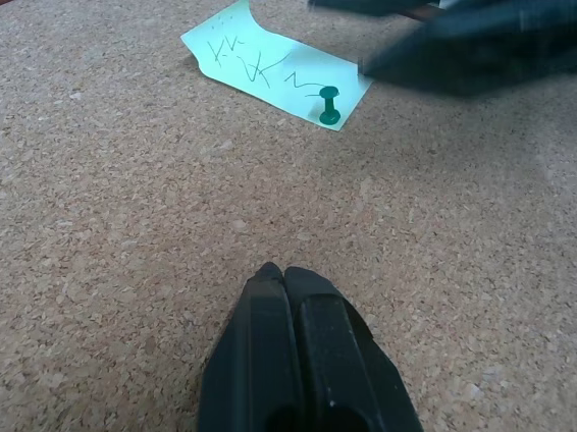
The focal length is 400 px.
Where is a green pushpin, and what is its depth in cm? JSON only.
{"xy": [331, 105], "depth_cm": 15.0}
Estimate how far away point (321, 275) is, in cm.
10.8
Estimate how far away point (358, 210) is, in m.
0.126
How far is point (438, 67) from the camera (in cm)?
9.9
